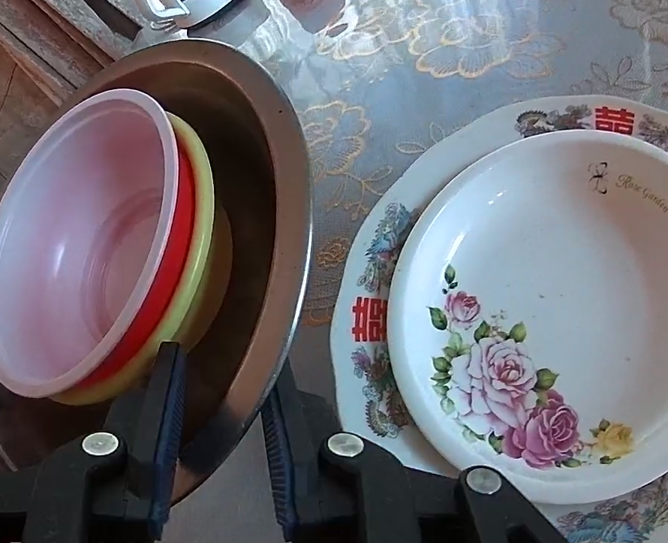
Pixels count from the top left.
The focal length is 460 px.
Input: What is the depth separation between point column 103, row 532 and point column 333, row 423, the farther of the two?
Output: Roughly 2.8 cm
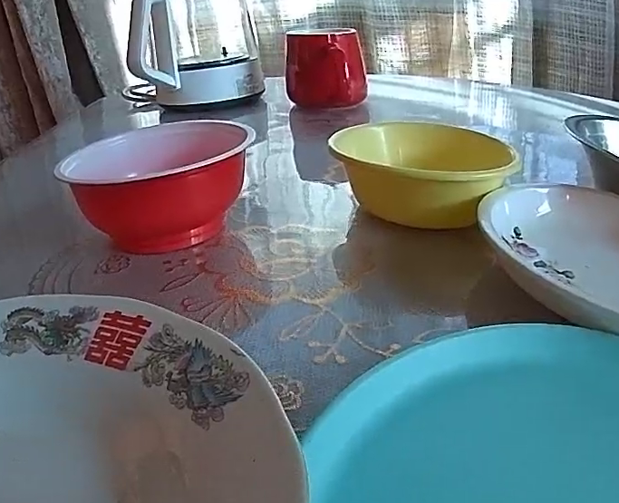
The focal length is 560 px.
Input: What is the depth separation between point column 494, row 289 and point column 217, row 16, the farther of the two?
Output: Roughly 38.0 cm
